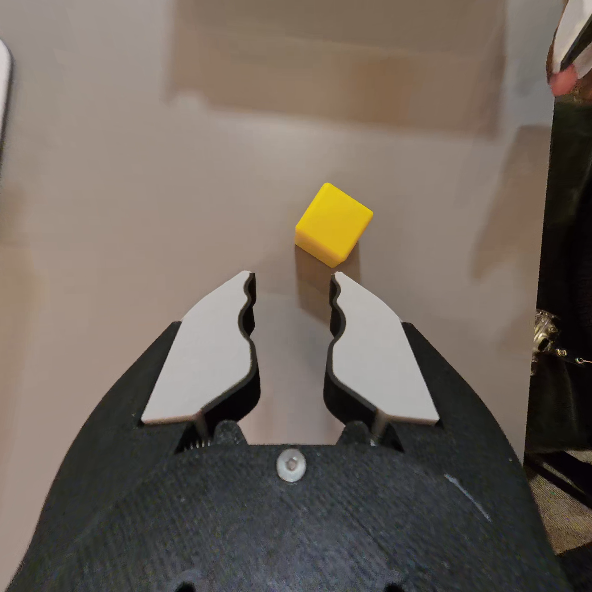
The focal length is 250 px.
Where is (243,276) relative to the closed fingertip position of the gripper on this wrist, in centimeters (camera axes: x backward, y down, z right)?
(2.2, 0.0, -2.4)

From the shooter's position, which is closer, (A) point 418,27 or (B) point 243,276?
(B) point 243,276

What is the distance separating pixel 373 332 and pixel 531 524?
54 mm

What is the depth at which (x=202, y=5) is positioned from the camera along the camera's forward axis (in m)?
0.21

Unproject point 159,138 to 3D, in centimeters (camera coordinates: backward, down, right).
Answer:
(-21.2, -13.4, -11.6)

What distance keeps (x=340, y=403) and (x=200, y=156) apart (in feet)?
0.74

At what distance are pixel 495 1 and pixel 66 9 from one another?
1.221ft

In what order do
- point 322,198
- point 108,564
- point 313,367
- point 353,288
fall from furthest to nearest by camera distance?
point 313,367 > point 322,198 > point 353,288 > point 108,564

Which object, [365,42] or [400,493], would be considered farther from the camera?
[365,42]

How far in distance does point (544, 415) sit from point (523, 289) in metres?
0.17

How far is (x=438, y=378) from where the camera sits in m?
0.07

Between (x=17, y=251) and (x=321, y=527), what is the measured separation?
297 millimetres

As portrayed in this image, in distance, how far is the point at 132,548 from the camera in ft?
0.13

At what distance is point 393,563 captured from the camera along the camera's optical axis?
0.126 feet

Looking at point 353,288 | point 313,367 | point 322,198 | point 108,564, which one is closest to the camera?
point 108,564

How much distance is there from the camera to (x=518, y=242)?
0.714 feet

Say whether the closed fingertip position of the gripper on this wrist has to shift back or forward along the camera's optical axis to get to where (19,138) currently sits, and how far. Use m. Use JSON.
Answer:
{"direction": "forward", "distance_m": 0.064}

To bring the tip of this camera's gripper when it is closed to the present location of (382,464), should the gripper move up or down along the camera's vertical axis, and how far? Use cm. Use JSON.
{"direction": "down", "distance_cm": 4.3}

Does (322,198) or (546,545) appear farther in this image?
(322,198)

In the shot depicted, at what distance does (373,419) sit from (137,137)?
271mm

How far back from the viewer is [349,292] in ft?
0.36

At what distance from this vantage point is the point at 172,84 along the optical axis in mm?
212

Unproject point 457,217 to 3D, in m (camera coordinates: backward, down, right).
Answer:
(-0.217, -0.069, 0.141)

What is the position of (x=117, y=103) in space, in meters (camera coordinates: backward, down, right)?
(-0.211, -0.163, -0.152)

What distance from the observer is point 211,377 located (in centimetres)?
7.2

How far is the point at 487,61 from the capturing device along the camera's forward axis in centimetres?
22.0

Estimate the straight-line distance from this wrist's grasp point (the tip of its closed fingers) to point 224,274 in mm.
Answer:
90
